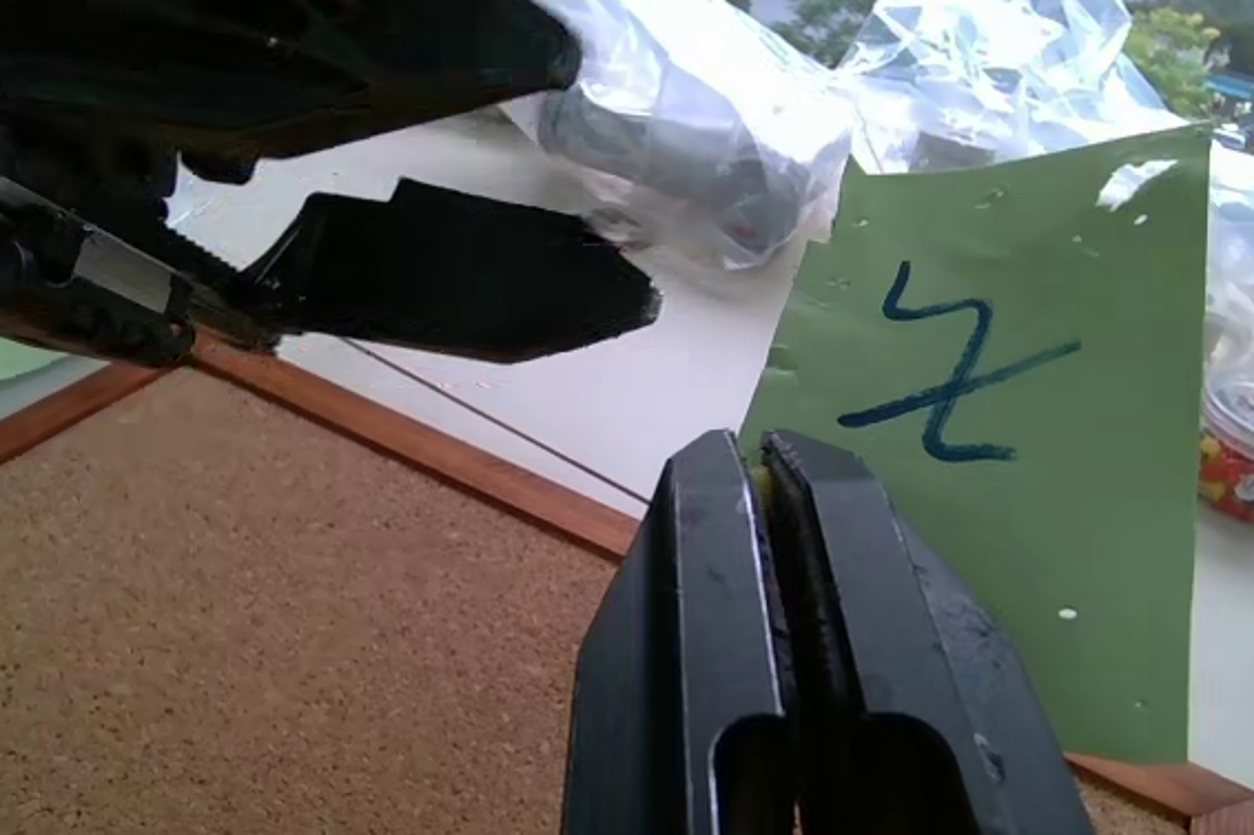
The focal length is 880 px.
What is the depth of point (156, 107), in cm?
9.5
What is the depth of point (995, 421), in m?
0.11
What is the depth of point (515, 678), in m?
0.23
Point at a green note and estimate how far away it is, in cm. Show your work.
Location: (991, 333)
Endpoints: (745, 427), (1194, 445)
Size in the image = √((1194 - 745)² + (445 - 427)²) = 449 px
True size ≈ 5.6 cm
Depth = focal length · true size / size in the image = 880 · 5.6 / 449 = 11.0 cm
